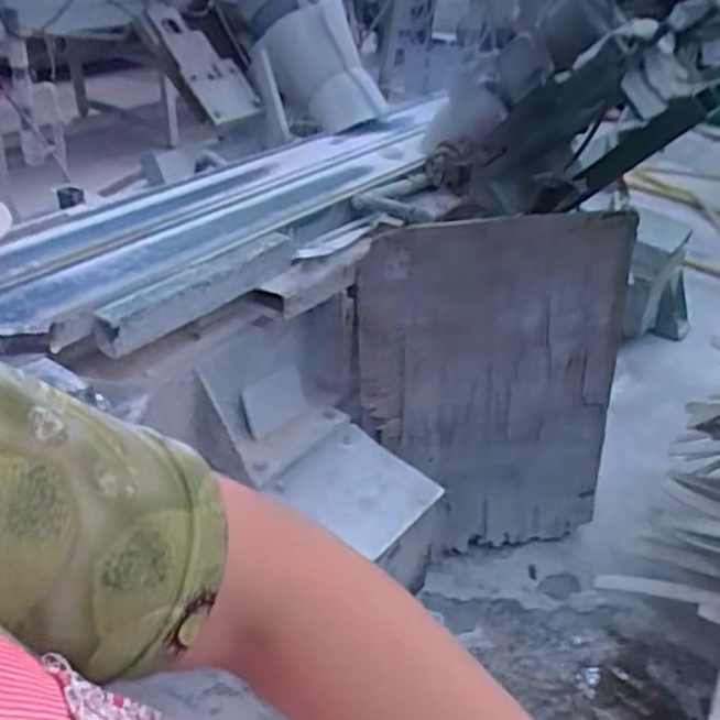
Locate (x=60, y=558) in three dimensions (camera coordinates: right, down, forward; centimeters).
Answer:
(-8.2, 5.4, 20.1)

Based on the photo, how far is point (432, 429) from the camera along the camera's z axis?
5.036 feet

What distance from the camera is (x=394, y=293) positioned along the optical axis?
4.579ft

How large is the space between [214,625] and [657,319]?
8.335 ft

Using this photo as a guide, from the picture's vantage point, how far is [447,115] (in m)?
1.712

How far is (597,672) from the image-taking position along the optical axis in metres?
1.418

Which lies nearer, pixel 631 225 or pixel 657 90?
pixel 657 90

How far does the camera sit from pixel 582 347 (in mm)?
1540

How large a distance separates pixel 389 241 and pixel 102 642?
1207 mm

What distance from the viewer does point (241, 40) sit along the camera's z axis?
6.102 ft

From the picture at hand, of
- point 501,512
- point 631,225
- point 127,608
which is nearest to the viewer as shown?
point 127,608

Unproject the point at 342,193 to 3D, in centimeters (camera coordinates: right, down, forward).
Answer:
(-3.5, -34.4, 151.0)

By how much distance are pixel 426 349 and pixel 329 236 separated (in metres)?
0.297

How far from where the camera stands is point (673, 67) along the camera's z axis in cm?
129.4

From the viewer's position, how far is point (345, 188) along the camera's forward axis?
152.7 centimetres

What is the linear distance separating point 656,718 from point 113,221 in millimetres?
1362

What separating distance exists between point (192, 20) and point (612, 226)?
1139 mm

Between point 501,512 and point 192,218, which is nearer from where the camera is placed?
point 192,218

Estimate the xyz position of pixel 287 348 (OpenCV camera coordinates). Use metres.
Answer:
(-0.132, -0.021, 1.341)

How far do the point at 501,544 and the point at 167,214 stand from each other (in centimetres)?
103.1

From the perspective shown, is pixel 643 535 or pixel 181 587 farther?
pixel 643 535

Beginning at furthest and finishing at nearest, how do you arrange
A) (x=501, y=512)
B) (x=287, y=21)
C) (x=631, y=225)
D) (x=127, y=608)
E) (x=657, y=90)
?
(x=287, y=21), (x=501, y=512), (x=631, y=225), (x=657, y=90), (x=127, y=608)

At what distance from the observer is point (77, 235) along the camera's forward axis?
1.229 m
